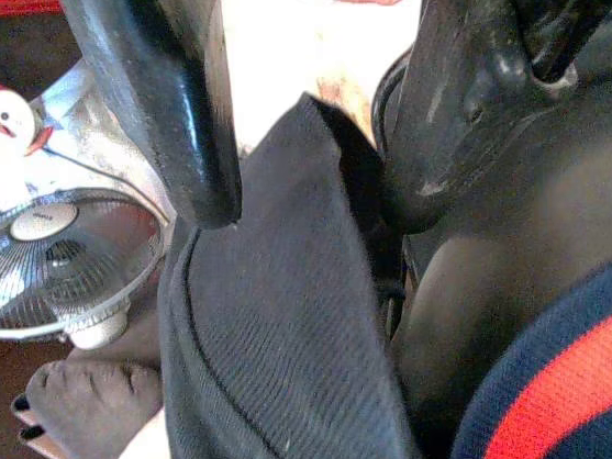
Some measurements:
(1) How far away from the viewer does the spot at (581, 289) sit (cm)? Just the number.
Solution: 6.2
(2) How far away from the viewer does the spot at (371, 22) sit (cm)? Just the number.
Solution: 71.4
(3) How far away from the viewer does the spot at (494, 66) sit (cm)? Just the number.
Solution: 5.8
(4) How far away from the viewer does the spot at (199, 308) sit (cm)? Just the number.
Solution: 12.2
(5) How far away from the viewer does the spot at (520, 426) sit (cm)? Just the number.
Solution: 6.5
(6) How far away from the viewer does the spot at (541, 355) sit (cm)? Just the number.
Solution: 6.4
